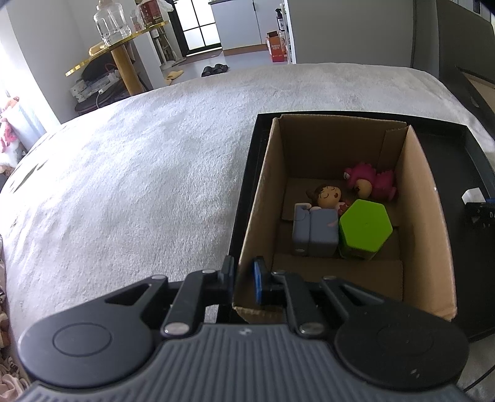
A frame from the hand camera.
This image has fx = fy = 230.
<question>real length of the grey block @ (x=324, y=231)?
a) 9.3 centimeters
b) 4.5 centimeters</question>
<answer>b</answer>
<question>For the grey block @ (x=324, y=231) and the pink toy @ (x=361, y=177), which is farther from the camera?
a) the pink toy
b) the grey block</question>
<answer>a</answer>
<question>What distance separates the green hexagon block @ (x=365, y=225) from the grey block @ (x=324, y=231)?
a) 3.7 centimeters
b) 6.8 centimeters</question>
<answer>a</answer>
